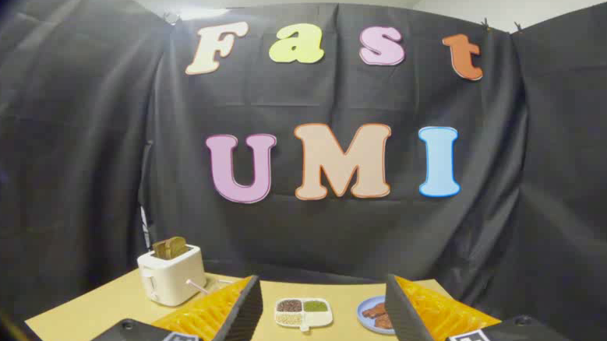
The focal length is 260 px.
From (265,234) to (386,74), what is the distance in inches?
35.22

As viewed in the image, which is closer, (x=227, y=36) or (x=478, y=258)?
(x=478, y=258)

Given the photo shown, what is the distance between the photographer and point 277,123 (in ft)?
3.287

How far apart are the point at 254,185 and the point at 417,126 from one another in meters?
0.693

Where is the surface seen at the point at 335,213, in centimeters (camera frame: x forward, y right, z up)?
(94.0, 11.8, -18.6)

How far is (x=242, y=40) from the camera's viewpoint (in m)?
1.061

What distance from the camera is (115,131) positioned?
0.929 metres

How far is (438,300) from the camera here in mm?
96

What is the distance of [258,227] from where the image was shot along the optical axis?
1002 mm

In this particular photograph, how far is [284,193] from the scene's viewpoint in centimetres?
98.2

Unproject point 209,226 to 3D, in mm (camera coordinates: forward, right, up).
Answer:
(1054, -422, -279)

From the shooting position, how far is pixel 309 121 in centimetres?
97.7

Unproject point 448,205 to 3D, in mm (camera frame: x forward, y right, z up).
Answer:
(841, 540, -150)

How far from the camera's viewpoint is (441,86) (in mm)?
881

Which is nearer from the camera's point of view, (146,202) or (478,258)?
(478,258)

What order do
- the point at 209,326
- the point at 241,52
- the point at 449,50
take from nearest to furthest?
1. the point at 209,326
2. the point at 449,50
3. the point at 241,52

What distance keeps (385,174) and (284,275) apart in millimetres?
623

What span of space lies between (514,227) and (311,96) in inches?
41.08

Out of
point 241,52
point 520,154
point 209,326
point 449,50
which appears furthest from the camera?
point 241,52

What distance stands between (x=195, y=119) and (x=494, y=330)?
4.003ft

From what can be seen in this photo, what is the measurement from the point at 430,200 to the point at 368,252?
0.331 m

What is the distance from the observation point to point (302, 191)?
0.965 m

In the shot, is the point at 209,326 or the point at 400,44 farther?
the point at 400,44
